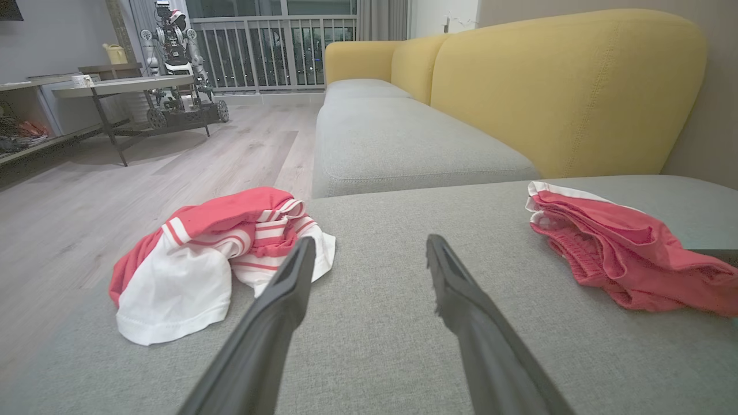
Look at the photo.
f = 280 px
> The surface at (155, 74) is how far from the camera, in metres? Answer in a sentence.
The camera is 2.26m from the surface at (155, 74).
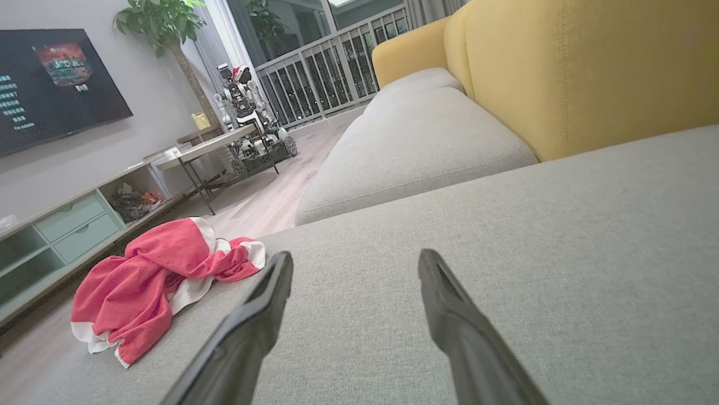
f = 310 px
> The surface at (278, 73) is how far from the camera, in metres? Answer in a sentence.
The camera is 3.80m from the surface at (278, 73).
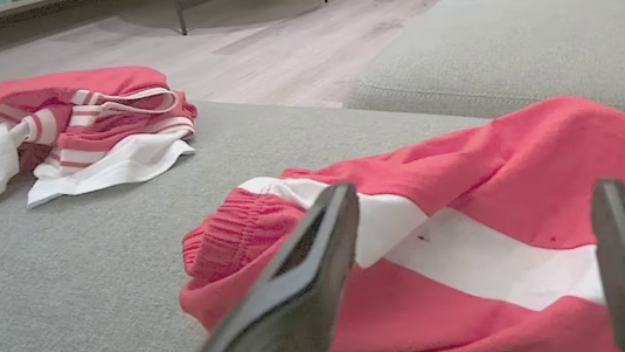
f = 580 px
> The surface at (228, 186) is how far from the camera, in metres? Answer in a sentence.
The camera is 0.45m from the surface at (228, 186).
